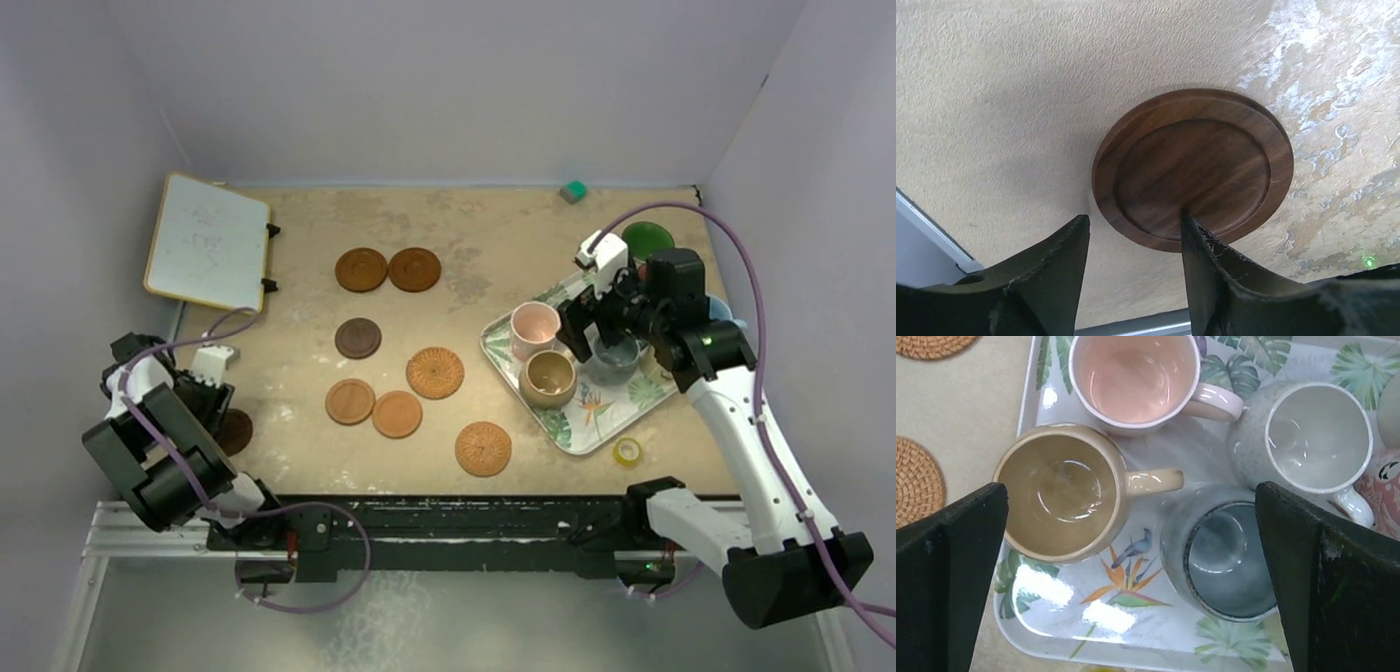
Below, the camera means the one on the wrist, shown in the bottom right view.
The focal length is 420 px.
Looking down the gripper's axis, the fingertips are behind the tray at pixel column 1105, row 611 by 3.2 cm.
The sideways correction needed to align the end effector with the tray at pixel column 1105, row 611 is 2.3 cm to the left.
